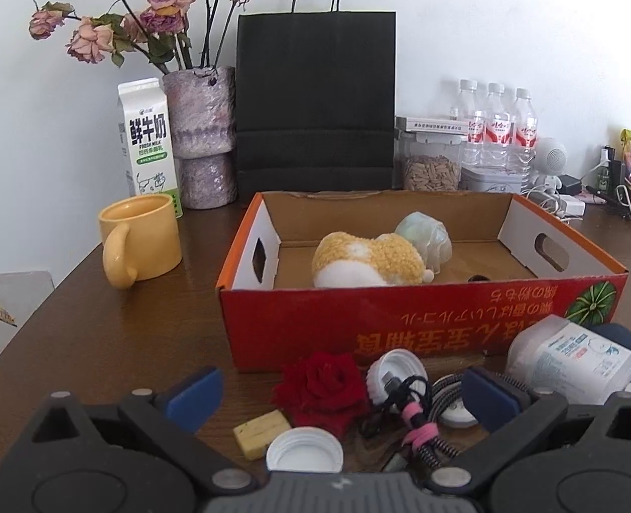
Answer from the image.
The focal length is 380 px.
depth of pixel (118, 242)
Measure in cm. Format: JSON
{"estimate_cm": 33.6}
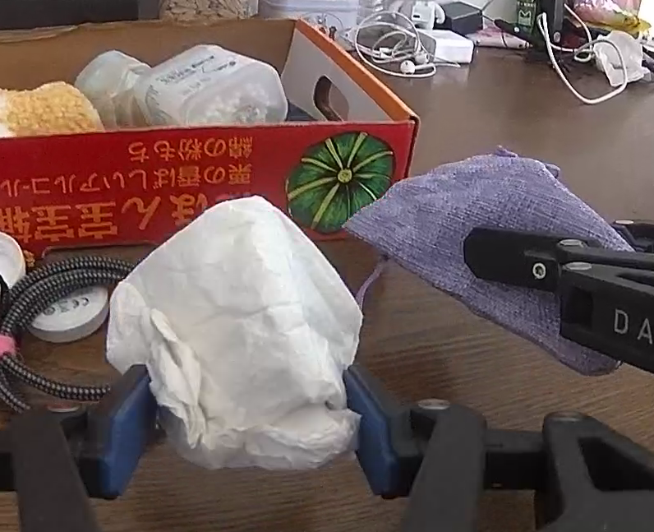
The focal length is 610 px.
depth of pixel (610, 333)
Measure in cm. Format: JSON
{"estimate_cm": 14.2}
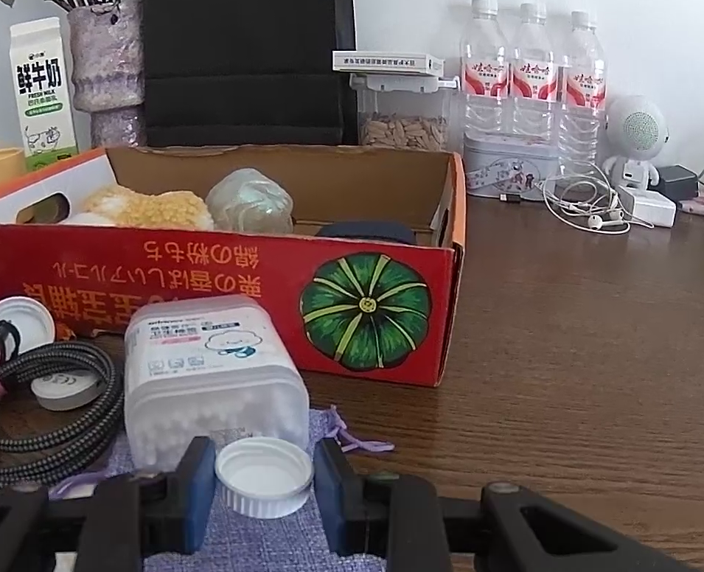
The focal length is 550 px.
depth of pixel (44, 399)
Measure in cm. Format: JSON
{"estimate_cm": 21.9}
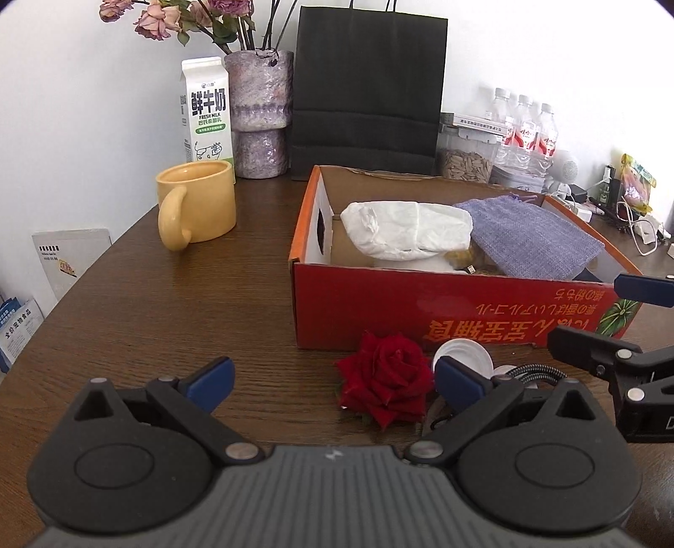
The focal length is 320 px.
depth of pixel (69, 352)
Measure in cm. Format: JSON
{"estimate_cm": 18.7}
